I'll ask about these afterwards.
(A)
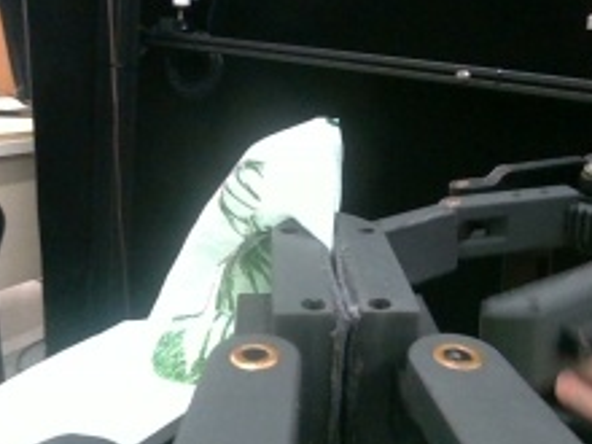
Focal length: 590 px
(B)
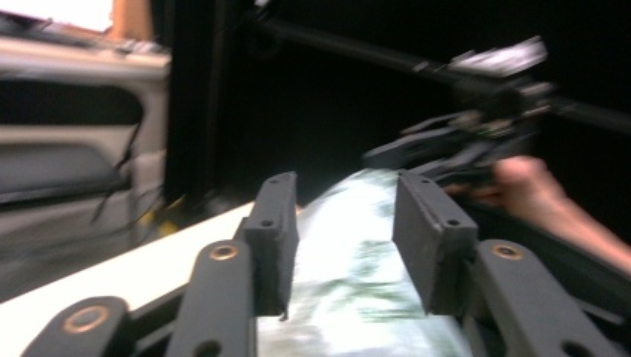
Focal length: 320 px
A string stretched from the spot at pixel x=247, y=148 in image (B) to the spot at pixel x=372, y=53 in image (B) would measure 74 centimeters.
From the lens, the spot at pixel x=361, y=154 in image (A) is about 131 centimeters away.
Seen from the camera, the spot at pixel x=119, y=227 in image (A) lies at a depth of 155 centimeters.
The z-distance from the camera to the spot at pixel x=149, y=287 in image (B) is 44 centimeters.
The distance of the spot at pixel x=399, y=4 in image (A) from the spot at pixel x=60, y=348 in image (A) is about 123 centimeters.
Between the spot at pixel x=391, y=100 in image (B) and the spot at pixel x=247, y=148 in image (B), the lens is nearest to the spot at pixel x=391, y=100 in image (B).
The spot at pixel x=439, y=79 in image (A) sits 116 centimeters from the camera.
